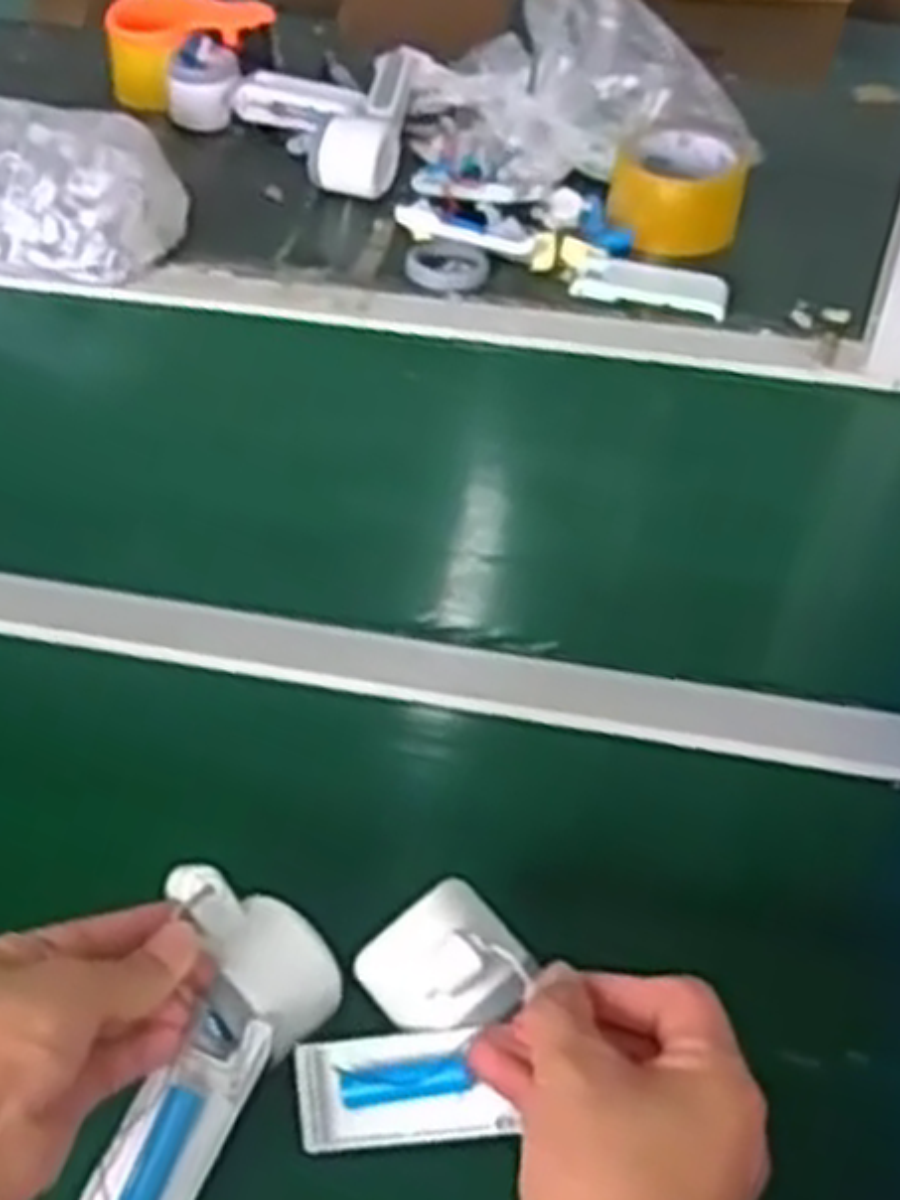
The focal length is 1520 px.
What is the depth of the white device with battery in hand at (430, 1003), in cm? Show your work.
Opposite edges: (443, 879), (443, 1143)
Actual size ≈ 10.3 cm
Size in the image = 1143 − 879 = 264 px
Distance from the camera = focal length × actual size / size in the image = 1520 × 10.3 / 264 = 59.3 cm
